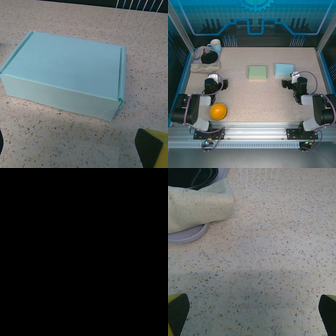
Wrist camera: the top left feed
Tell me the end-effector-frame translation to the closed blue box near (62, 73). [centimetres] Tell me briefly. Estimate: 0.7 cm left, 1.1 cm up and 8.8 cm forward.
